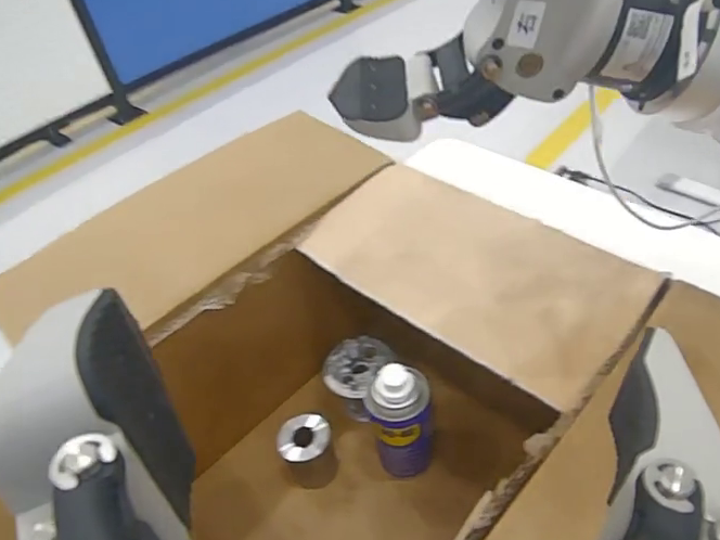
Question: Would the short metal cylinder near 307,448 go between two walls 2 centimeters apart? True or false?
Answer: False.

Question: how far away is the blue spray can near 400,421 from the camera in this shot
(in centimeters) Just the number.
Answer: 34.1

